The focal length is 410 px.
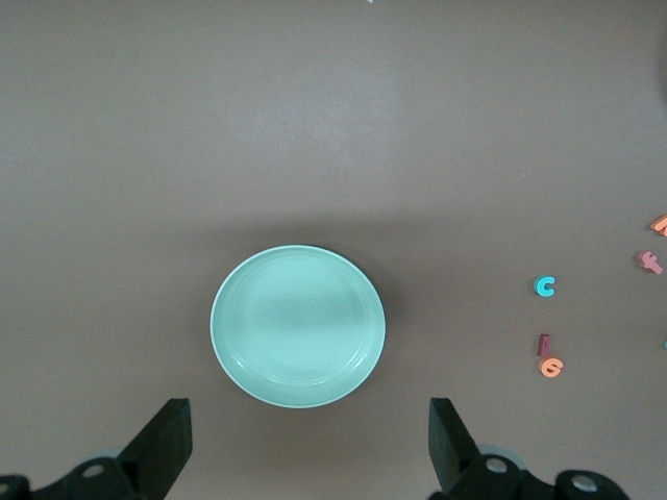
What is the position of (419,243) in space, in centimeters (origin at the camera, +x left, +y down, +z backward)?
(-9.5, -1.3, -46.5)

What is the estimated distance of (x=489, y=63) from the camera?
1.392 ft

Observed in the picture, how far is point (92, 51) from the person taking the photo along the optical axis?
1.353 feet

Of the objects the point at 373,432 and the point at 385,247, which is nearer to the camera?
the point at 385,247

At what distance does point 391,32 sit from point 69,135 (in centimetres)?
35.9

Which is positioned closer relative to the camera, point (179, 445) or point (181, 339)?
point (179, 445)

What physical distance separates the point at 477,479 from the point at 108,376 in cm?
51.1

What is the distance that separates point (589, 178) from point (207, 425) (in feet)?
1.79

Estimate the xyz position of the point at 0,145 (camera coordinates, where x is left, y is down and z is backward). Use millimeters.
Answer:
(361, -117, -430)

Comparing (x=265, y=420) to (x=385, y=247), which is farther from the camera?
(x=265, y=420)

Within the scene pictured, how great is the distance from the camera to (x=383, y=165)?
1.460ft

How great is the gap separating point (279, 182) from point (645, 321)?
47.3 centimetres

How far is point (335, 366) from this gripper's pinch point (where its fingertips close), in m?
0.33

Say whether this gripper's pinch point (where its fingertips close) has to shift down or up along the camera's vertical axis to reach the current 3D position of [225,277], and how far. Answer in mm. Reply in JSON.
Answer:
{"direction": "up", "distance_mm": 36}

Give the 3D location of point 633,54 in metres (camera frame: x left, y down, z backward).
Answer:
(-0.315, -0.213, -0.426)

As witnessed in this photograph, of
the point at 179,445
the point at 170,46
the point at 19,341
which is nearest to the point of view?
the point at 179,445

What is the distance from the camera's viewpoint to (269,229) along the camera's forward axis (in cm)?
45.7

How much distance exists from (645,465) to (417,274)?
1.367 feet

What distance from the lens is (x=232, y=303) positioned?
1.519 ft

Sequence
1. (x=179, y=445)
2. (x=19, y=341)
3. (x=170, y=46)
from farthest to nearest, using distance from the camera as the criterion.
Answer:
(x=19, y=341) → (x=170, y=46) → (x=179, y=445)

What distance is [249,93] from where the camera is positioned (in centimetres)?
42.5

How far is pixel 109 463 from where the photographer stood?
107 mm

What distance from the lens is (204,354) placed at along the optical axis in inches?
19.20

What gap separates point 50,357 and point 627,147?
71.5cm

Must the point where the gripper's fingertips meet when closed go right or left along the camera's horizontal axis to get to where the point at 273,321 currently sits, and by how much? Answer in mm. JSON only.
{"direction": "left", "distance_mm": 64}

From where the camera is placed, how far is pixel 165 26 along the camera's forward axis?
40.9 cm

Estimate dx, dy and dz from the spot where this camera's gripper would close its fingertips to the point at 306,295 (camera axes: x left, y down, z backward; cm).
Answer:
(2.4, -1.5, -30.5)
